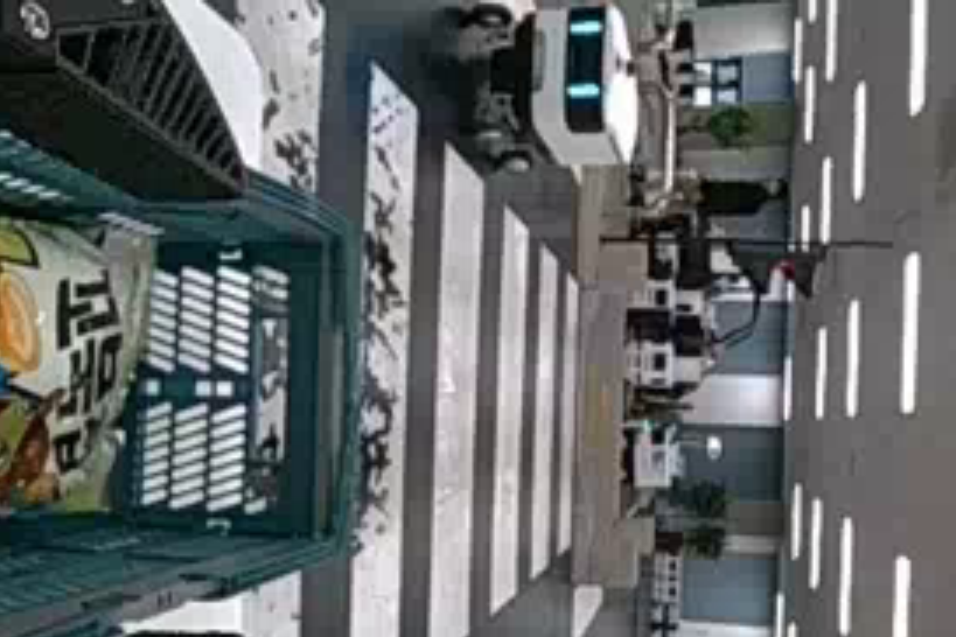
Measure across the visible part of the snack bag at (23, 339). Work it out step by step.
Real size ≈ 14.6 cm
Edge pixels: (22, 220), (26, 507)
Apparent size = sqrt((26 - 22)^2 + (507 - 220)^2) = 287 px
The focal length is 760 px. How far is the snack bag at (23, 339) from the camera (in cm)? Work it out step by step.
Depth = focal length * real size / apparent size = 760 * 14.6 / 287 = 38.7 cm
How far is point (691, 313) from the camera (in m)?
9.627
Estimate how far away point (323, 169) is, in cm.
220.4
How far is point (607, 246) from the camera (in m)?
6.601
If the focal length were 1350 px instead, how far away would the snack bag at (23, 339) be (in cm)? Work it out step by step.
Depth = focal length * real size / apparent size = 1350 * 14.6 / 287 = 68.7 cm
